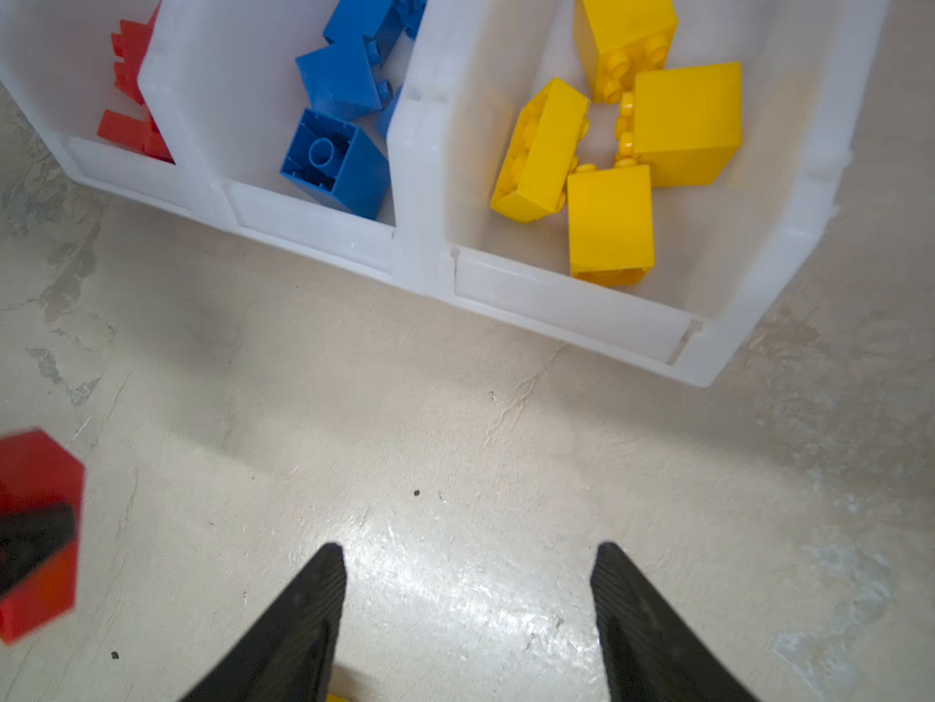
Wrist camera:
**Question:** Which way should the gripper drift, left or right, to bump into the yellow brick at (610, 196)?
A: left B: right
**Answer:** B

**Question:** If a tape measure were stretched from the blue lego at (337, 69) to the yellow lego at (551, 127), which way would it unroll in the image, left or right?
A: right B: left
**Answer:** A

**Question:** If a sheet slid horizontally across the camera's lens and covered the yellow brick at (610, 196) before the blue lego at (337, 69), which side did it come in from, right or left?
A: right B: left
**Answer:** A

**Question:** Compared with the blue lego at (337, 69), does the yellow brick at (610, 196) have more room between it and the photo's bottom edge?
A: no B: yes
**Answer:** A

